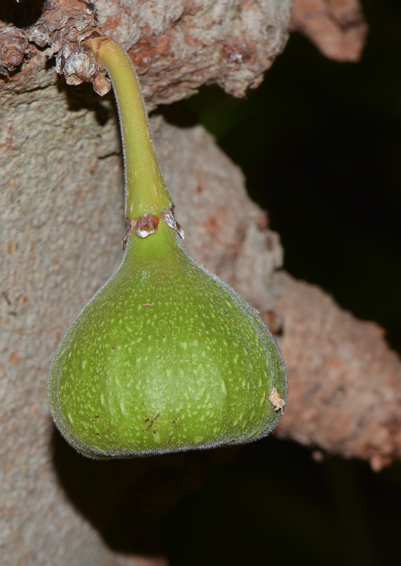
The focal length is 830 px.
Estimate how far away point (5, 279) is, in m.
0.138
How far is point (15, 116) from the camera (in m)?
0.126
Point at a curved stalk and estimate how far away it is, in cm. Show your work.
Pixel: (133, 133)
Edges: (110, 37), (152, 212)
Apparent size = √((152 - 110)² + (212 - 37)²) = 180 px
Physical size ≈ 2.4 cm
Depth = focal length × physical size / apparent size = 830 × 2.4 / 180 = 11.1 cm
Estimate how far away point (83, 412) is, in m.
0.112
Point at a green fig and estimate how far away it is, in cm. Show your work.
Pixel: (162, 329)
Edges: (111, 40), (176, 448)
Apparent size = √((176 - 111)² + (448 - 40)²) = 413 px
Physical size ≈ 5.6 cm
Depth = focal length × physical size / apparent size = 830 × 5.6 / 413 = 11.3 cm
